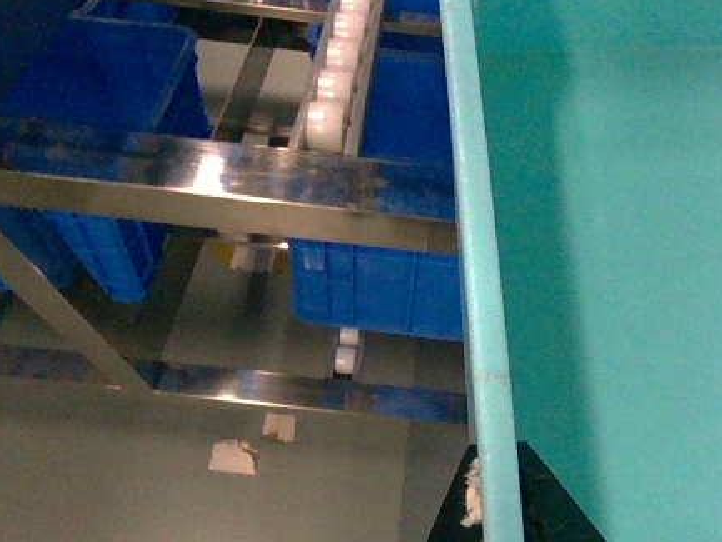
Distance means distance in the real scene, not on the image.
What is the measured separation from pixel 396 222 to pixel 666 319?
0.217 m

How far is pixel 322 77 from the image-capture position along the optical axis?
46.9cm

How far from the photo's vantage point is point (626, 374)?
0.168 metres

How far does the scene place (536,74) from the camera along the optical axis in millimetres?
206

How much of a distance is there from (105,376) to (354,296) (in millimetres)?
266

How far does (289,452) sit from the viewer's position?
96.3 cm

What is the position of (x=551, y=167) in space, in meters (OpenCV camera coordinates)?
(0.055, -0.030, 0.193)

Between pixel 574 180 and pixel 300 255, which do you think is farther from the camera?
pixel 300 255

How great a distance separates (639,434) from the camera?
162 mm

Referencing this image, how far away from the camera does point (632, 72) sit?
20.2cm

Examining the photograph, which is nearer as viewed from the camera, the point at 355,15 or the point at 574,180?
the point at 574,180

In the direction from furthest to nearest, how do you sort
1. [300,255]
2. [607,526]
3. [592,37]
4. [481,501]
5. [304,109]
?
[300,255]
[304,109]
[592,37]
[607,526]
[481,501]

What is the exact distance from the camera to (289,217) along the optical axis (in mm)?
385

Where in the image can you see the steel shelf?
(205, 179)

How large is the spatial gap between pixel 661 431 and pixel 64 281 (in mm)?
546

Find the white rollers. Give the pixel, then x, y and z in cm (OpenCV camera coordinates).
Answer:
(345, 20), at (-0.9, -17.4, 48.5)

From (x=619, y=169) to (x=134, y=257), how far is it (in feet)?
2.108

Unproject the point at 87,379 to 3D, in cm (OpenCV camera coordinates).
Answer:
(-29.8, 12.0, 76.7)

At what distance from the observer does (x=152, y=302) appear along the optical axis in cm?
81.6
